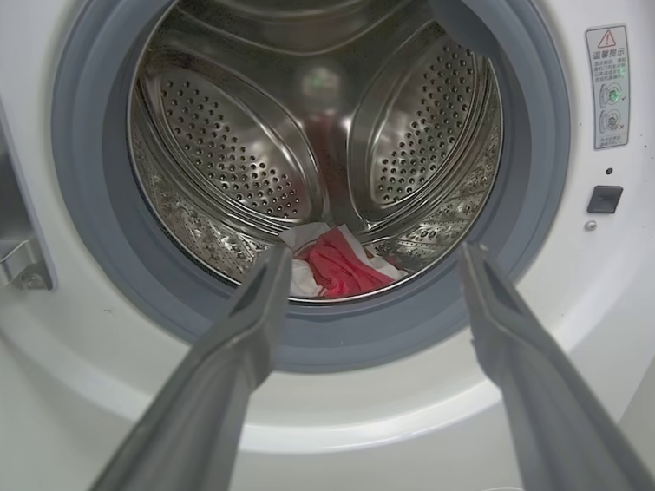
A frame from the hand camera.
> The surface at column 22, row 136 and the surface at column 419, row 233: which one is nearer to the camera?
(A) the surface at column 419, row 233 (B) the surface at column 22, row 136
(B)
> Which is further off, the surface at column 438, row 228 or the surface at column 342, row 248?
(A) the surface at column 342, row 248 (B) the surface at column 438, row 228
(B)
> Estimate the distance that separates the surface at column 419, row 233 and the surface at column 438, row 228.
(A) 23 millimetres (B) 35 millimetres (C) 15 millimetres
(B)
